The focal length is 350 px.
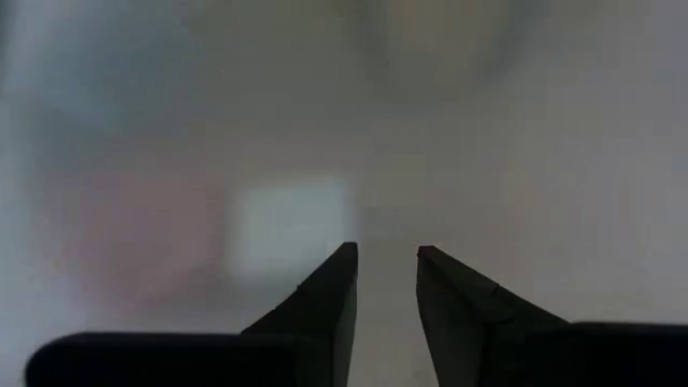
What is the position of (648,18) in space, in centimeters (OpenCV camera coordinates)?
(15.2, -8.9, 17.3)

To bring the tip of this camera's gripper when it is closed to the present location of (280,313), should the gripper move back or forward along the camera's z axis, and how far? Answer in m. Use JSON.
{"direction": "back", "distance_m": 0.047}

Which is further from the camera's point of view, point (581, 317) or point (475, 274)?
point (581, 317)

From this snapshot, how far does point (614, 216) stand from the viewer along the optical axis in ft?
0.451

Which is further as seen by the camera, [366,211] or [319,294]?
[366,211]

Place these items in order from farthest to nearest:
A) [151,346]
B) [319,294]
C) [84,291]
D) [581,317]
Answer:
[84,291] > [581,317] > [319,294] > [151,346]

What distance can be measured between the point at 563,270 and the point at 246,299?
0.127 m

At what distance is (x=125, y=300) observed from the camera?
0.153 metres

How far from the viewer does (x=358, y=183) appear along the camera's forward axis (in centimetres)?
15.9

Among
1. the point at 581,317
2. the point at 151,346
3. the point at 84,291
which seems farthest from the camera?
the point at 84,291

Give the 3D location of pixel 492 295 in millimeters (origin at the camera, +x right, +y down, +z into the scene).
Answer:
(29, 19, 68)

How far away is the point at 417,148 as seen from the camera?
16.3 centimetres

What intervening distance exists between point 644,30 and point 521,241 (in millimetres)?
131

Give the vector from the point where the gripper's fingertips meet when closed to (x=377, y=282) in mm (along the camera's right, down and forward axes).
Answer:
(2, 15, 31)

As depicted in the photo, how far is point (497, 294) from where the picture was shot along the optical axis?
0.069 m

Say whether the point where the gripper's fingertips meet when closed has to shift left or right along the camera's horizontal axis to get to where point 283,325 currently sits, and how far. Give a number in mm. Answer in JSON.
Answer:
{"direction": "left", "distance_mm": 21}

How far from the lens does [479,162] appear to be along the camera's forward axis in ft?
0.510

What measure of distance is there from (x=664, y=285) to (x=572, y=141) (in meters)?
0.065

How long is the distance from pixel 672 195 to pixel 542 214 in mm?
51

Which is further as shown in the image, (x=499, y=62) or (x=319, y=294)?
(x=499, y=62)

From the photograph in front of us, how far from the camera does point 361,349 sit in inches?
5.17

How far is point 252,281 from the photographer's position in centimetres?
14.8

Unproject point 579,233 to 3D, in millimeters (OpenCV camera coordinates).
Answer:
(93, 15, 137)

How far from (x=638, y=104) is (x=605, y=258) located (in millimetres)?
77

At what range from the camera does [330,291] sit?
71 mm

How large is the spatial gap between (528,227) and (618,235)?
1.30 inches

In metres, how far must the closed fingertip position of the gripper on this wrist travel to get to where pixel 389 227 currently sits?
0.041
